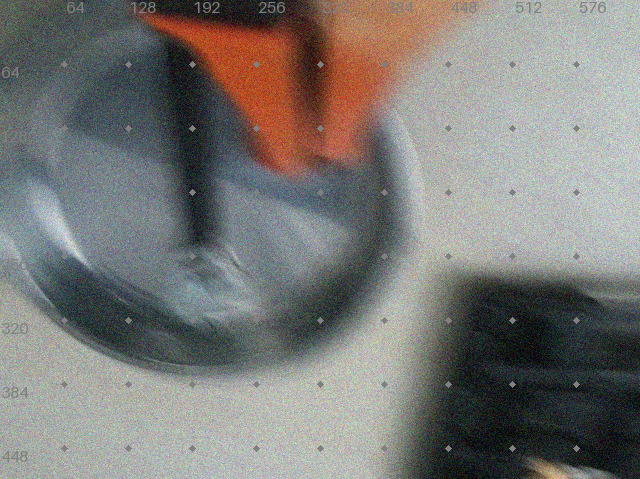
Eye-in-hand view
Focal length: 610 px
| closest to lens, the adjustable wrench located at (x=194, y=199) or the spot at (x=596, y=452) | the adjustable wrench located at (x=194, y=199) |
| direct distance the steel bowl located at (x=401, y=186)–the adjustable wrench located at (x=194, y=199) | 11.9 centimetres |
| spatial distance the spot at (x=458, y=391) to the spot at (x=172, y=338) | 19.8 centimetres |
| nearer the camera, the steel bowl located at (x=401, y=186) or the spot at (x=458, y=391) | the steel bowl located at (x=401, y=186) |
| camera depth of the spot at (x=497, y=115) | 35.5 centimetres |
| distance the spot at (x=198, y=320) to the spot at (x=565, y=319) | 23.8 centimetres |
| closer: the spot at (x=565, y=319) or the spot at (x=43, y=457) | the spot at (x=565, y=319) |
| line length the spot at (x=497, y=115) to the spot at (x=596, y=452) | 28.1 centimetres |
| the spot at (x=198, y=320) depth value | 40.7 centimetres |
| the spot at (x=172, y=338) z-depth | 40.3 centimetres |
